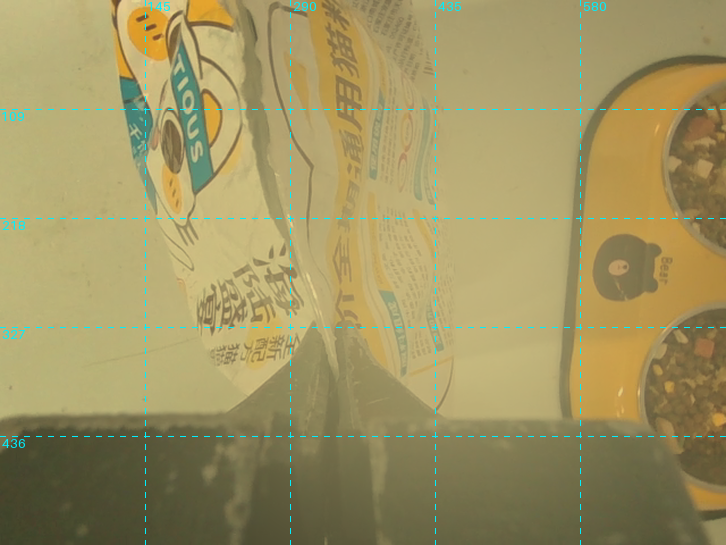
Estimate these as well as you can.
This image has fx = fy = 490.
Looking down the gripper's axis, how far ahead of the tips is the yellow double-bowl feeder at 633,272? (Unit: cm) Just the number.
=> 14.8
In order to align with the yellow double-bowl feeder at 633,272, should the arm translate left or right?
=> right
